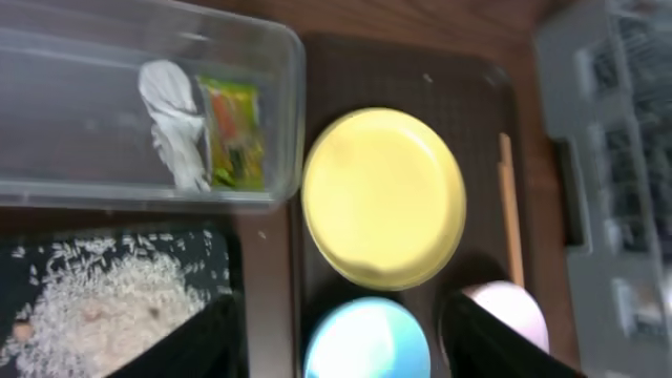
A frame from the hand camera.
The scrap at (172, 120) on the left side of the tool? yep
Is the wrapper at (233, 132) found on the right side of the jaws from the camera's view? nope
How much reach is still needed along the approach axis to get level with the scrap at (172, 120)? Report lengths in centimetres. That'd be 20.5 cm.
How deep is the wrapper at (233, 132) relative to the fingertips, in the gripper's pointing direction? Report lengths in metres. 0.215 m forward.
